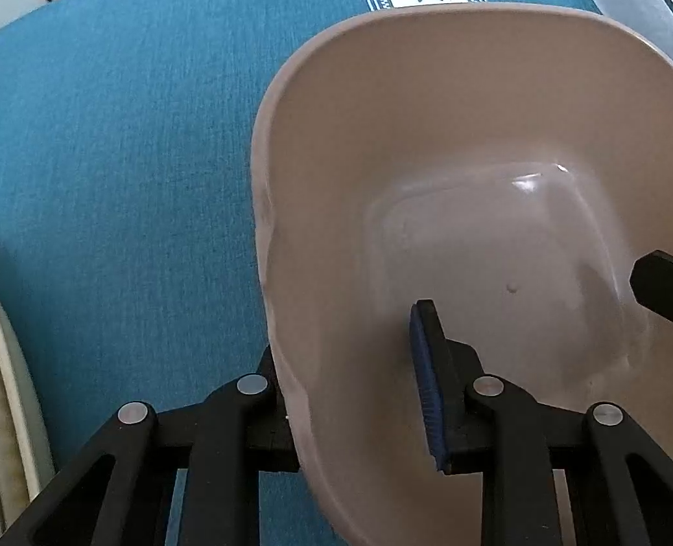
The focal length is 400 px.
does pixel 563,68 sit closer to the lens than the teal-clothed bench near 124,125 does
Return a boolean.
True
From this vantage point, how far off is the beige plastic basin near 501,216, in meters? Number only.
0.147
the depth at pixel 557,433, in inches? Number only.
2.6
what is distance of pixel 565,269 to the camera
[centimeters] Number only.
14.1
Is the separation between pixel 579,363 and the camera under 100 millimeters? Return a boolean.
False
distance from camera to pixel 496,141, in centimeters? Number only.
14.1
